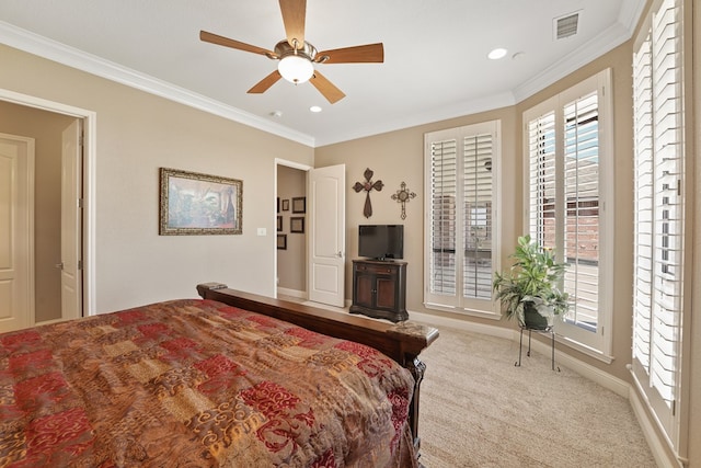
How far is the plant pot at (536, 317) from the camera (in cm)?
267.8
